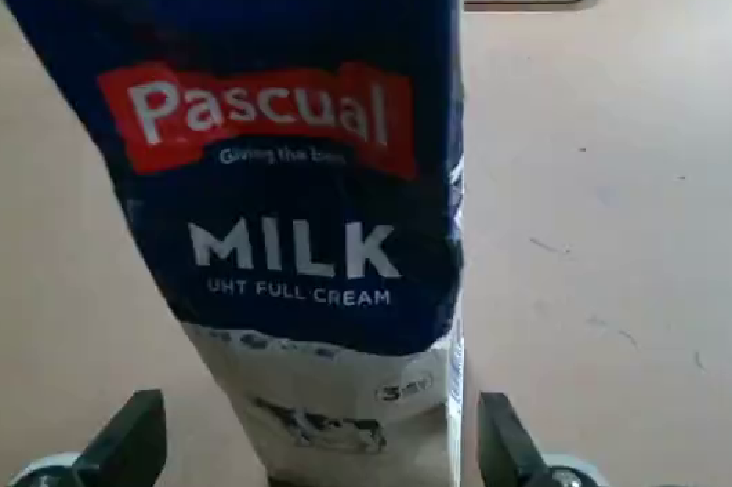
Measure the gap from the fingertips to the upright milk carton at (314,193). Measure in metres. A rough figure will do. Around 0.08m, I'd say.
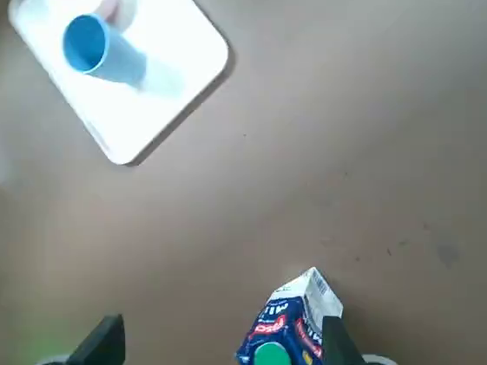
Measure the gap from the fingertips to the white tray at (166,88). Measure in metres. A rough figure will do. Around 0.45m, I'd say.
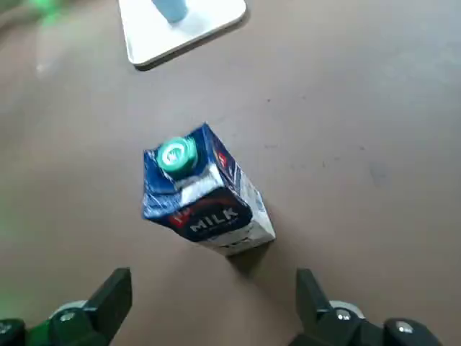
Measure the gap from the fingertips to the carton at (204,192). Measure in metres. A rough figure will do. Around 0.06m, I'd say.
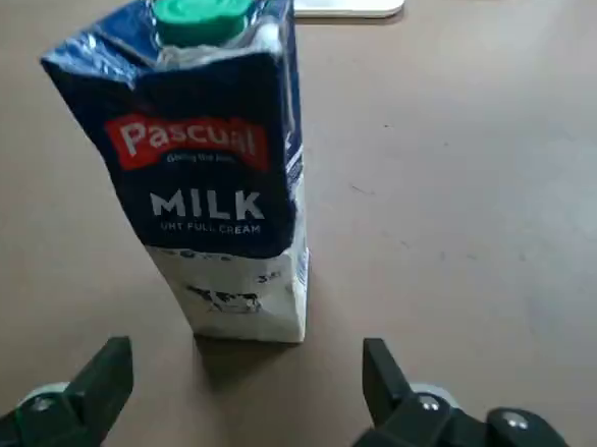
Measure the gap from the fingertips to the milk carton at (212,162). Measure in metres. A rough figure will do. Around 0.07m, I'd say.
